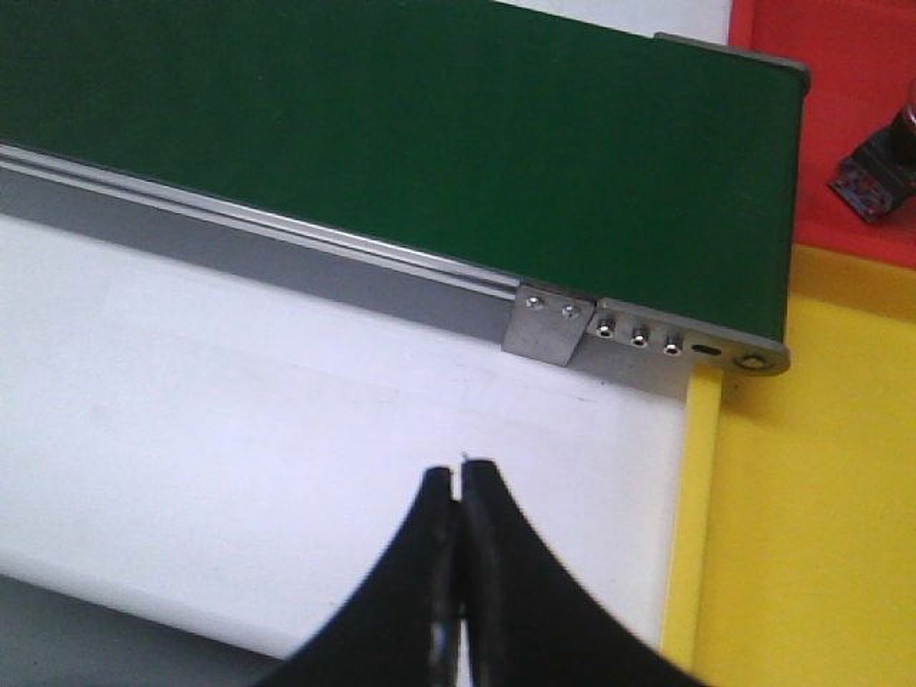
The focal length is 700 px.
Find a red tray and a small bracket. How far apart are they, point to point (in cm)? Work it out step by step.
Red tray: at (856, 43), depth ≈ 45.2 cm
Small bracket: at (548, 322), depth ≈ 31.4 cm
Offset across the image ≈ 27.8 cm
Depth offset = 45.2 - 31.4 = 13.8 cm
Distance = sqrt(offset across the image^2 + depth offset^2) = sqrt(27.8^2 + 13.8^2) = 31.0 cm
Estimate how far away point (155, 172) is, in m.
0.307
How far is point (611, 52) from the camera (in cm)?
34.6
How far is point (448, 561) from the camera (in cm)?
8.4
